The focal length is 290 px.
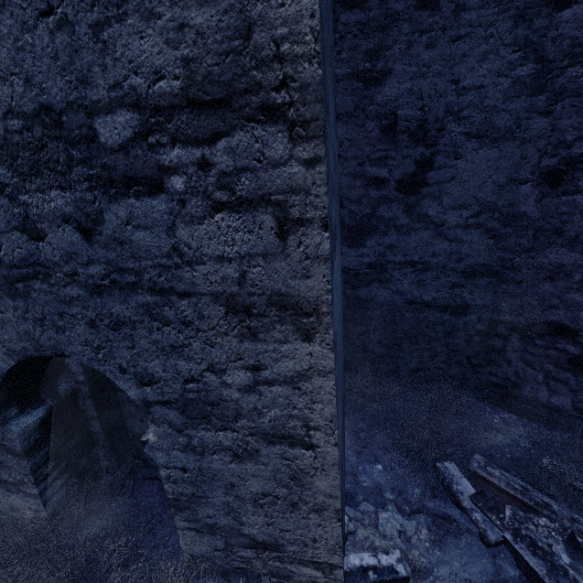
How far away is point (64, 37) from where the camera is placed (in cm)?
121

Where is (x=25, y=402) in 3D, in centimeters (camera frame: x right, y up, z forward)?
(-205, -85, 225)

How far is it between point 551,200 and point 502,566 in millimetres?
3271

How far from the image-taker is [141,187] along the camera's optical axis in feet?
4.46

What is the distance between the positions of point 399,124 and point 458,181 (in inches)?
35.3

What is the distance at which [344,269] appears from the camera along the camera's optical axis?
3788 millimetres

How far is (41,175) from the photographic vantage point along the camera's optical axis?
143 cm

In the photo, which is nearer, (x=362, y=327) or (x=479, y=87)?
(x=479, y=87)

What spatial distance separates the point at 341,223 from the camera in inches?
142

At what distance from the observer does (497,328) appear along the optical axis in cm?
364

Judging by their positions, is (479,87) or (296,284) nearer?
(296,284)

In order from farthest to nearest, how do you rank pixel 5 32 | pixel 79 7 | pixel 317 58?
pixel 5 32 > pixel 79 7 > pixel 317 58

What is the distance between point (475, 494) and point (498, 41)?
4.23 metres

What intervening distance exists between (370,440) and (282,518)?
1.90 metres

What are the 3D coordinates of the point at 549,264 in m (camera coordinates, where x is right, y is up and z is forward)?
(2.73, 0.29, 3.11)

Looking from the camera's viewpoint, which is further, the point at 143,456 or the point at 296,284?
the point at 143,456

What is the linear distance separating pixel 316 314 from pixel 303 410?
57cm

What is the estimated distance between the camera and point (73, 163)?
4.53 feet

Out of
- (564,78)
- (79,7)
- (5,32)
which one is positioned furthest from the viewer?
(564,78)

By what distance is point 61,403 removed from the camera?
2.44 meters

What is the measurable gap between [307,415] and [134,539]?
6.70 feet

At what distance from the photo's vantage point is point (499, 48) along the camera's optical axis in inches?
111

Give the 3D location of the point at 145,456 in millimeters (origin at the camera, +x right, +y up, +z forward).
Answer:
(-1536, -1727, 3070)
